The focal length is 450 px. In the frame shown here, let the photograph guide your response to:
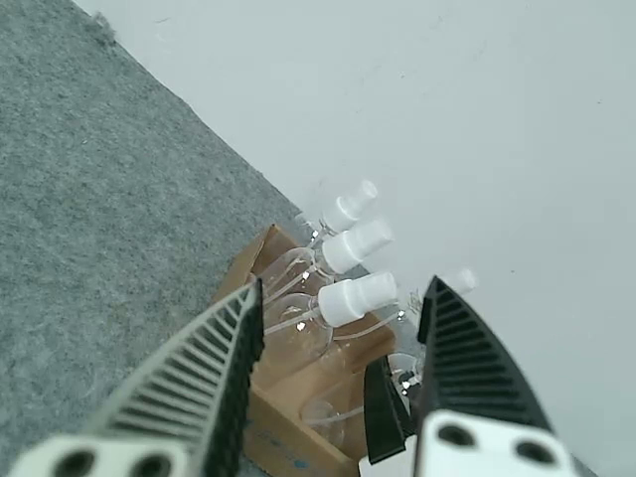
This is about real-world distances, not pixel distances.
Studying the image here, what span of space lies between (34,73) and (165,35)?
0.22m

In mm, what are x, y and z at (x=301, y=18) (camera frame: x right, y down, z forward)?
(-15, -236, 476)

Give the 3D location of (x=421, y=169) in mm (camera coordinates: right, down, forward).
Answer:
(126, -86, 533)

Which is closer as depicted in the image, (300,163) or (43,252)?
(43,252)

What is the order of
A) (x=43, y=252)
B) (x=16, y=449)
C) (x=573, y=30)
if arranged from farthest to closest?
(x=573, y=30)
(x=43, y=252)
(x=16, y=449)

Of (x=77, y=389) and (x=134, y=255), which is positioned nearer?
(x=77, y=389)

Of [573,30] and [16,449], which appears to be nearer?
[16,449]

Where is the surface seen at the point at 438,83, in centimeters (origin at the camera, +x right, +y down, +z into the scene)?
(13.3, -17.1, 48.7)

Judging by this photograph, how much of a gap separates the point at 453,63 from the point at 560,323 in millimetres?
359

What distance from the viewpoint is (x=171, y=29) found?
19.80 inches

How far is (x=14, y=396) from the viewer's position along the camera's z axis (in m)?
0.20

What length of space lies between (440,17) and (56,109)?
36.7 centimetres

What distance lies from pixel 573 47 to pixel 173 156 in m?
0.40

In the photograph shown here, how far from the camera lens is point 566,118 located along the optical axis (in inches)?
18.79

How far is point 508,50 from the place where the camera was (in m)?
0.46

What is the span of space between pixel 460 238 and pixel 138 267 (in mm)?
407

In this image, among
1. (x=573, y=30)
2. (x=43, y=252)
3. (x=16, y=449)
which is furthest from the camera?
(x=573, y=30)

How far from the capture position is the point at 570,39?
44.5cm

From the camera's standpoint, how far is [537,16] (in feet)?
1.45

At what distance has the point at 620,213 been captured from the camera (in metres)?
0.51

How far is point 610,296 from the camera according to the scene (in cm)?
55.3

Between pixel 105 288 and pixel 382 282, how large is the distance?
0.512 feet

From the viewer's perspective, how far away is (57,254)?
248 millimetres
